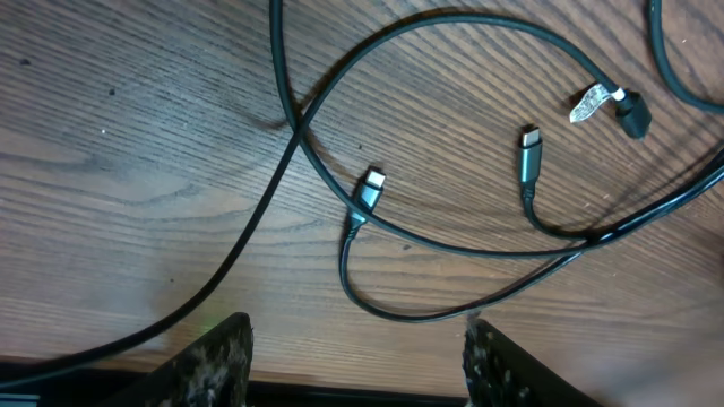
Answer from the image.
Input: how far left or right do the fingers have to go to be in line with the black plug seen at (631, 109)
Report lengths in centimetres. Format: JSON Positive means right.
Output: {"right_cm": 11.9}
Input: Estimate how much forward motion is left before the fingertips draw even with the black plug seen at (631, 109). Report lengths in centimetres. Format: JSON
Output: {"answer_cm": 9.2}
